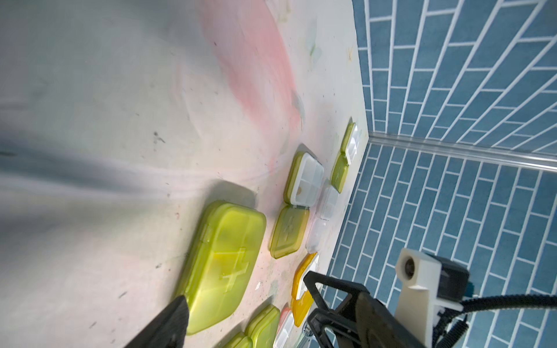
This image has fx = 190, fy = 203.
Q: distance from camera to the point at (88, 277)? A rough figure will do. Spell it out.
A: ninety-eight millimetres
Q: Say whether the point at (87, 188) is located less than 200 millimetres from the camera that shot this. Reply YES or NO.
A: YES
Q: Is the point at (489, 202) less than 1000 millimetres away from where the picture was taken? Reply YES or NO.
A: YES
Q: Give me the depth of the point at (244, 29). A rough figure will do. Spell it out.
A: one hundred thirty-nine millimetres
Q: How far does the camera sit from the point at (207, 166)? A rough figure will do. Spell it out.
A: one hundred forty-two millimetres
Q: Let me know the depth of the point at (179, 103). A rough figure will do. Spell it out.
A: one hundred fifteen millimetres
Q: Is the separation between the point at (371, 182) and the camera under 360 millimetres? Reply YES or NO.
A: NO
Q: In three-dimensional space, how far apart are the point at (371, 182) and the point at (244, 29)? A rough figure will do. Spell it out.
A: seven hundred fifty-two millimetres
